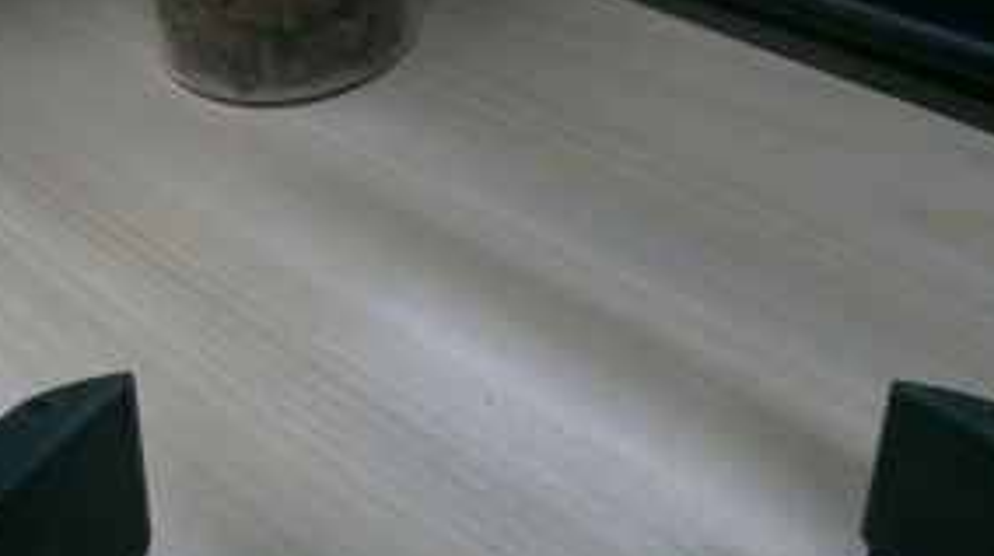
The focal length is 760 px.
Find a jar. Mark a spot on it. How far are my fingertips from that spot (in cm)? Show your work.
Where the fingertips would meet: at (496, 393), depth ≈ 11.2 cm
Jar: at (281, 1), depth ≈ 15.4 cm
Ahead = object depth − fingertip depth = 15.4 − 11.2 = 4.2 cm
Right of the fingertips ≈ -4.0 cm
Down from the fingertips ≈ -7.7 cm
Distance = √(ahead² + right² + down²) = √(4.2² + (-4.0)² + (-7.7)²) = 9.6 cm
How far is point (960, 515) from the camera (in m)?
0.075
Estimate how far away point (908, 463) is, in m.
0.080
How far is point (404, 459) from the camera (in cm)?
11.9
